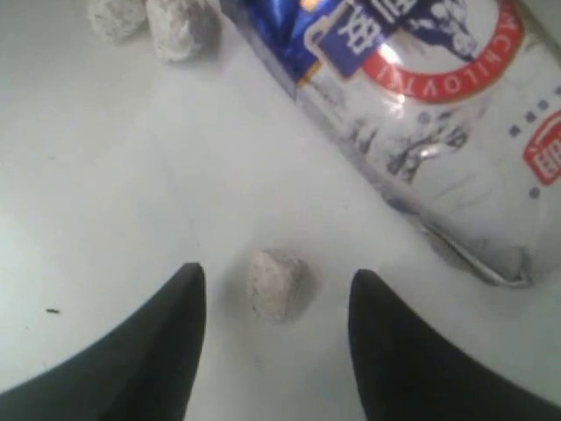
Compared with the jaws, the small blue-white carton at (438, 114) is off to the right.
